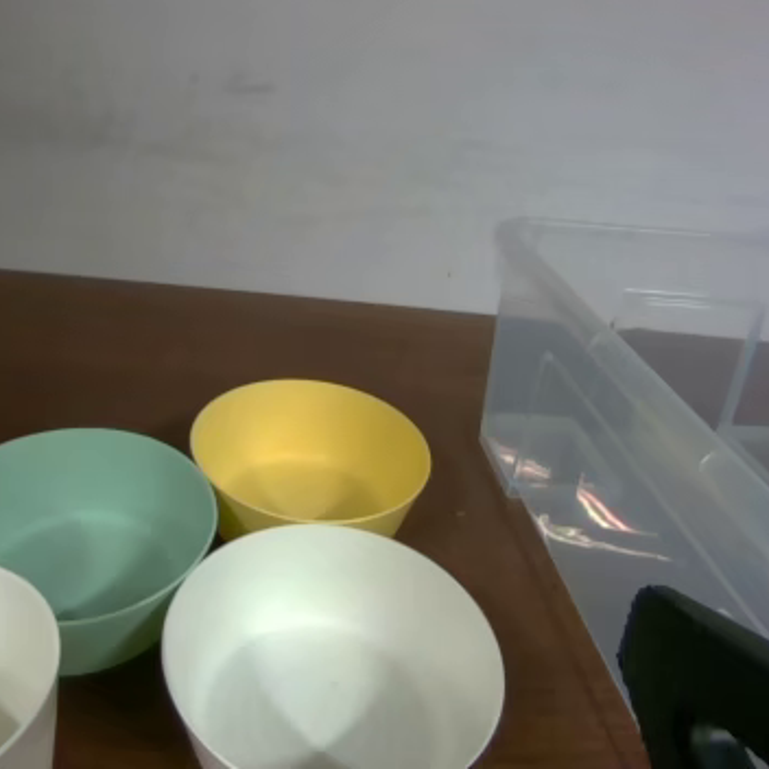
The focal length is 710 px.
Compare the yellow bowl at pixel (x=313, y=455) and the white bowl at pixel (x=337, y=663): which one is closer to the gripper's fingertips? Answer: The white bowl.
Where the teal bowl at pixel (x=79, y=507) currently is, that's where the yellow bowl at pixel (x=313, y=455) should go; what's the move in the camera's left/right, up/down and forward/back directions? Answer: Left: 11.6 cm / down: 1.9 cm / back: 6.1 cm.
